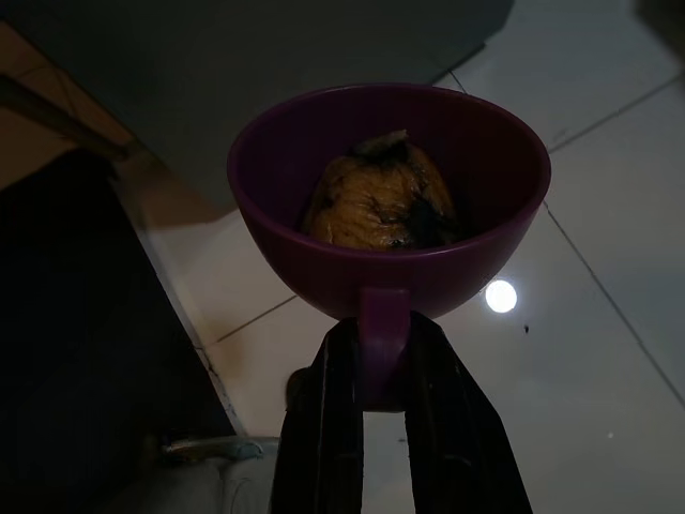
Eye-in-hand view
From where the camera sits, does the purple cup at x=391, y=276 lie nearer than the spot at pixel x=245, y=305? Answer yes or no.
Yes
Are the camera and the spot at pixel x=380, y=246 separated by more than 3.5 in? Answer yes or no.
Yes
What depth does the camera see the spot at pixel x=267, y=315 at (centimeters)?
62.9
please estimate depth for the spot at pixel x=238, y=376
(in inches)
24.5
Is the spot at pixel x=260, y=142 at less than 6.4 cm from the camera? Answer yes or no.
No
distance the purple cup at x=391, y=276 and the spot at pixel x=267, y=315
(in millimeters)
555
